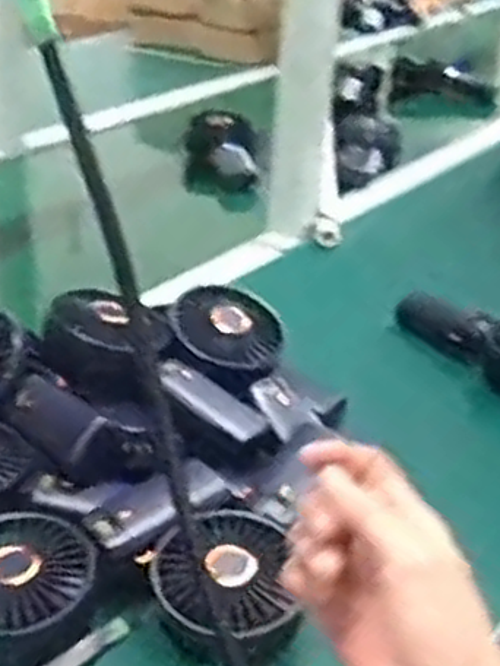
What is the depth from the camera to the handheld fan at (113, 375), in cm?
72.1
